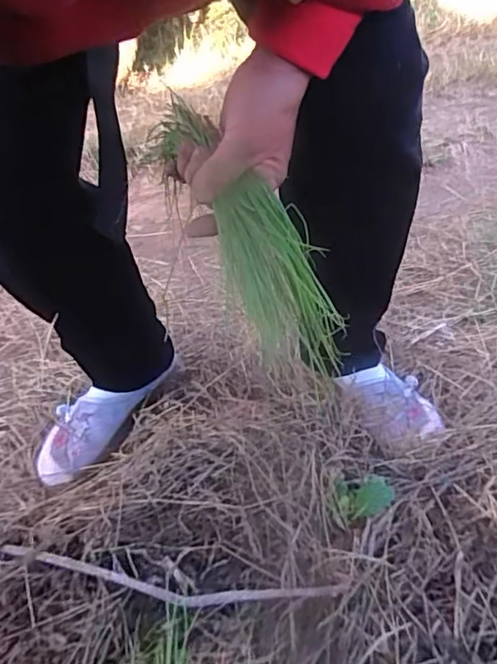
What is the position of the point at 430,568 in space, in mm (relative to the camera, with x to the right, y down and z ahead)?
(140, 179, 441)

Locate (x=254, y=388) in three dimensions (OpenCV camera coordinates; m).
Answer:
(0.009, 0.067, 0.705)

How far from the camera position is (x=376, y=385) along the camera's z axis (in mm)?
645

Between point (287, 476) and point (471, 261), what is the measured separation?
0.56 meters

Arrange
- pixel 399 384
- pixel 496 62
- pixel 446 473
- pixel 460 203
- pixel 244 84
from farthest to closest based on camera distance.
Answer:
pixel 496 62 → pixel 460 203 → pixel 399 384 → pixel 446 473 → pixel 244 84

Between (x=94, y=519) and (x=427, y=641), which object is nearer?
(x=427, y=641)

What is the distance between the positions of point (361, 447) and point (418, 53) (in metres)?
0.38

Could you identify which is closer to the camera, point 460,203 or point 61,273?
point 61,273

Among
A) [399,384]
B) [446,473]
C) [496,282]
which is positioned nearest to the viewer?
[446,473]

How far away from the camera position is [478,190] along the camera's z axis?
1.17 metres

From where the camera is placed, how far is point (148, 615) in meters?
0.47

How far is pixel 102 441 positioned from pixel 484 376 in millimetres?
452

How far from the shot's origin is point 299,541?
492 mm

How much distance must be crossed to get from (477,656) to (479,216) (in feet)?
2.93

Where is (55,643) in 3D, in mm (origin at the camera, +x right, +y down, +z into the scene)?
(-158, 255, 505)

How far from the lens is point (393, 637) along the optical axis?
15.48 inches

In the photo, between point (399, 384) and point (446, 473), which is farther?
point (399, 384)

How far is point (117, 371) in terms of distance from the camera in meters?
0.69

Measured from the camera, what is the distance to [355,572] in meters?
0.46

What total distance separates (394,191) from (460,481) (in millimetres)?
288

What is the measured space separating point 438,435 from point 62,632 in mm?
387

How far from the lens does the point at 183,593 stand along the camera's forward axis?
1.581ft

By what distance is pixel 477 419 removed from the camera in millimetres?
579
